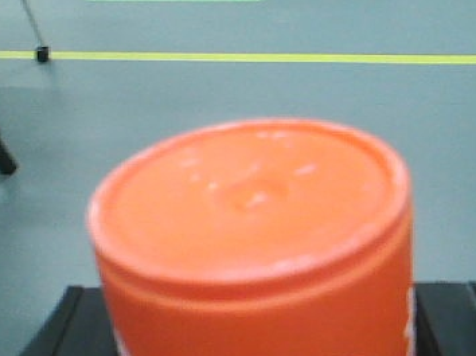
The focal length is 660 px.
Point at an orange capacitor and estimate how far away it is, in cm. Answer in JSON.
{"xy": [250, 239], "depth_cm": 8.3}
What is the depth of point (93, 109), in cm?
210.0
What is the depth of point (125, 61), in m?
2.361
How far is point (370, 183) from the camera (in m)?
0.090
